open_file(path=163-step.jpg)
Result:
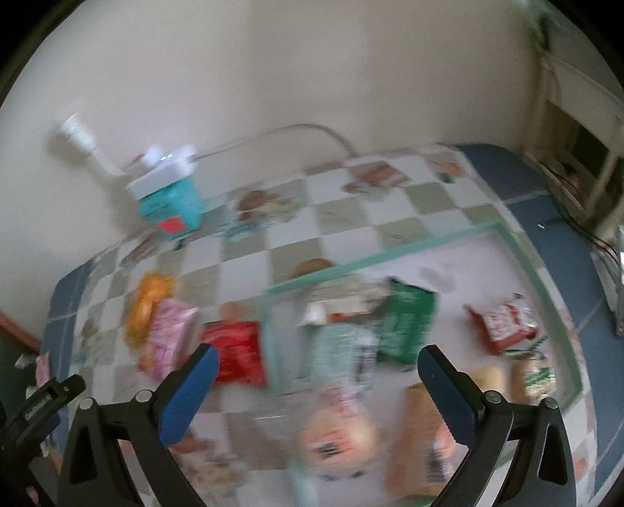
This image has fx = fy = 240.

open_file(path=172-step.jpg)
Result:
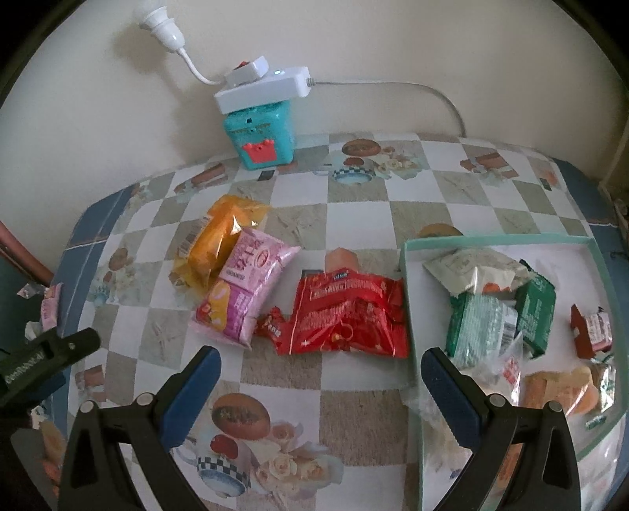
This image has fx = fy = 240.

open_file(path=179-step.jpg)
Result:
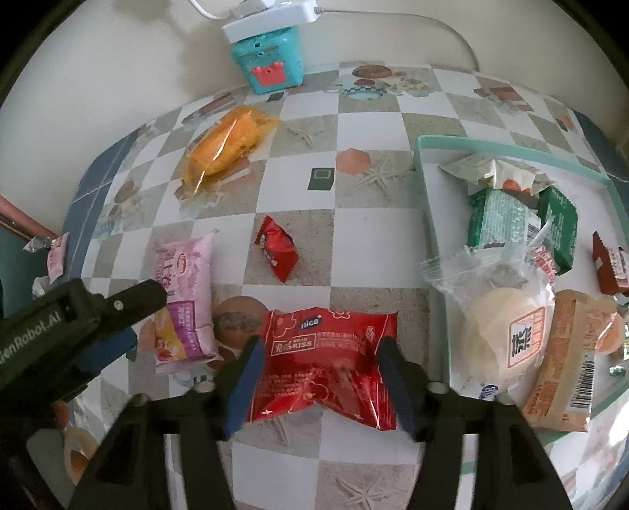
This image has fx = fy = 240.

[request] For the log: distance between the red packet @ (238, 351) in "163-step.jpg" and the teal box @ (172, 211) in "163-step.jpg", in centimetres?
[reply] 23.5 centimetres
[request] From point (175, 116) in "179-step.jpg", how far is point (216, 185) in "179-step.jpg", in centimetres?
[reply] 24.3 centimetres
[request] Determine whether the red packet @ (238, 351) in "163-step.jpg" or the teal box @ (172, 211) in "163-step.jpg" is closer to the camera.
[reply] the red packet
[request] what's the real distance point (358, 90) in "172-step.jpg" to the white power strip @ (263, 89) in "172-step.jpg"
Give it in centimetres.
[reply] 13.6 centimetres
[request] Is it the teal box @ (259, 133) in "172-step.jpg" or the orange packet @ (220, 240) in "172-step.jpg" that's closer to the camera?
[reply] the orange packet
